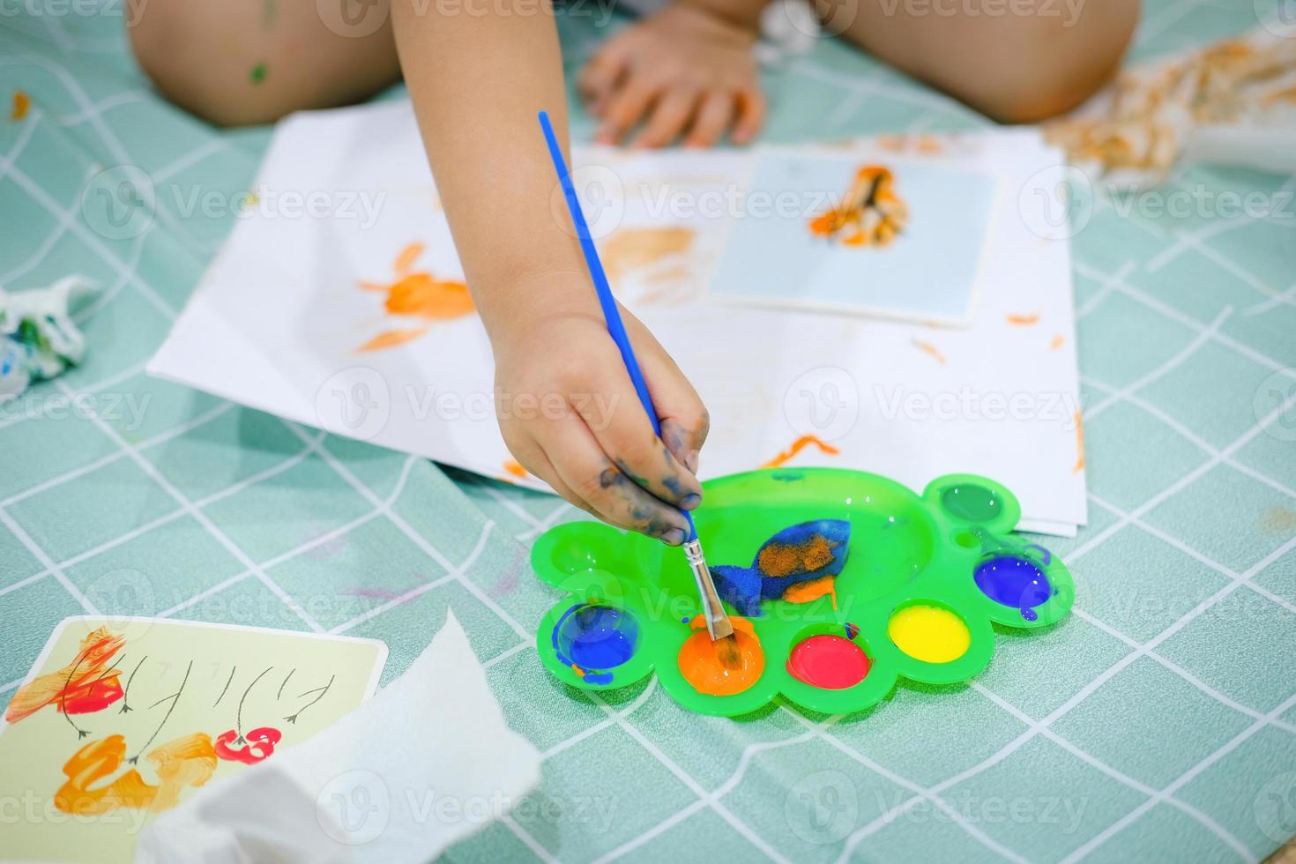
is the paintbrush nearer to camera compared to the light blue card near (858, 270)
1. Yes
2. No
1. Yes
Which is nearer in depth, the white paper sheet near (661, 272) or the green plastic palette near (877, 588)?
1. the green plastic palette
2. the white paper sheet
1. the green plastic palette
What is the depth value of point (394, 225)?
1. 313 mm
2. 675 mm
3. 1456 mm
2. 675 mm
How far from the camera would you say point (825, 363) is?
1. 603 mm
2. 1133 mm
1. 603 mm
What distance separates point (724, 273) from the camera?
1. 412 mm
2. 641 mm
2. 641 mm
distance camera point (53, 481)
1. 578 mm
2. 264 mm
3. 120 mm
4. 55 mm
1. 578 mm
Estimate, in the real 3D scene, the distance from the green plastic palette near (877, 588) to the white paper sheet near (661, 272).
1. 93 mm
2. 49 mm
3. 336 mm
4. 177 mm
4. 177 mm
